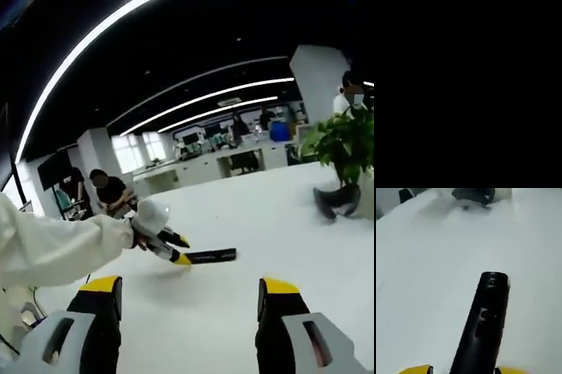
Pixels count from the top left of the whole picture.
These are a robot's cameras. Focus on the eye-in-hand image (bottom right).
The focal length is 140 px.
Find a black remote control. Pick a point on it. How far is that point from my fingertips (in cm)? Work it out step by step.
Where the fingertips would meet: pixel (462, 351), depth ≈ 12.4 cm
Black remote control: pixel (481, 332), depth ≈ 14.1 cm
Forward = object depth − fingertip depth = 14.1 − 12.4 = 1.7 cm
Right of the fingertips ≈ 1.9 cm
Down from the fingertips ≈ -1.4 cm
Straight-line distance = √(forward² + right² + down²) = √(1.7² + 1.9² + (-1.4)²) = 2.9 cm
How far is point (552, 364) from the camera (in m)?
0.117
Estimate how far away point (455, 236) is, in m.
0.288
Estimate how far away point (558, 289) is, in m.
0.168
